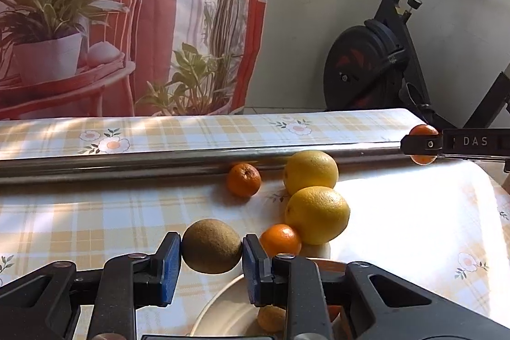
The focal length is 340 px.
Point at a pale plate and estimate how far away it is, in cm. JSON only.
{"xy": [225, 313], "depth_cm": 22.3}
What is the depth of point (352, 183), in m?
0.391
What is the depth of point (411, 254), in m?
0.301
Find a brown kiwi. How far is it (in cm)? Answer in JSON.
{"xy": [211, 246], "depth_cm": 14.0}
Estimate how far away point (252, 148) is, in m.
0.376
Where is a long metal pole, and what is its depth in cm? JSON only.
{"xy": [79, 166], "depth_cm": 32.4}
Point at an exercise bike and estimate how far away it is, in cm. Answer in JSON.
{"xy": [399, 61], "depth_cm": 103.6}
